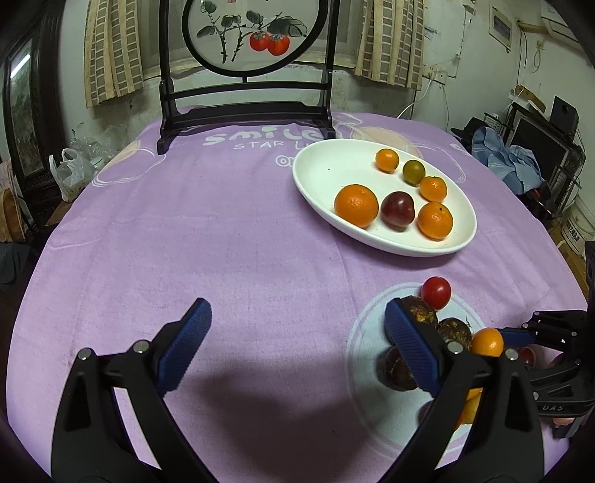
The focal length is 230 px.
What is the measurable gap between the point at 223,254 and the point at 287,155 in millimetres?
207

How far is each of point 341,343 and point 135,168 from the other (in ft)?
1.304

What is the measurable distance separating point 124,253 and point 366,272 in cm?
24.5

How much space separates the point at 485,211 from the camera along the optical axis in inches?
11.36

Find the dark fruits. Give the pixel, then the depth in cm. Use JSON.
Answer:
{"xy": [424, 314], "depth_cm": 15.0}

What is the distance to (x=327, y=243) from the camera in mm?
223

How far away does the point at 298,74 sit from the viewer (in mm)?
859

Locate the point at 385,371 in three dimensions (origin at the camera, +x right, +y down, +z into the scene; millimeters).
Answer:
(63, 98, 134)

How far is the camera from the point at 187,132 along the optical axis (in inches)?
17.15

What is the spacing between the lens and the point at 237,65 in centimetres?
34.8

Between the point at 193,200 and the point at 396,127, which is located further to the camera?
the point at 396,127

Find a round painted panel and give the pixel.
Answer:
[254,31]

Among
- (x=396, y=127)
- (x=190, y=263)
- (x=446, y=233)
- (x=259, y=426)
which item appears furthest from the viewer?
(x=396, y=127)

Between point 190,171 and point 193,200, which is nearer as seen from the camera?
point 193,200

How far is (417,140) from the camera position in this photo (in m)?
0.448

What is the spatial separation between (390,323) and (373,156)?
12.49 inches

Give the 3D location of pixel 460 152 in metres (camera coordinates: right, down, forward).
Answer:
(0.424, -0.217, 0.453)

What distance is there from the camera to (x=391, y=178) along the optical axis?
326 mm

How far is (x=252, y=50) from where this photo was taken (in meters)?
0.322
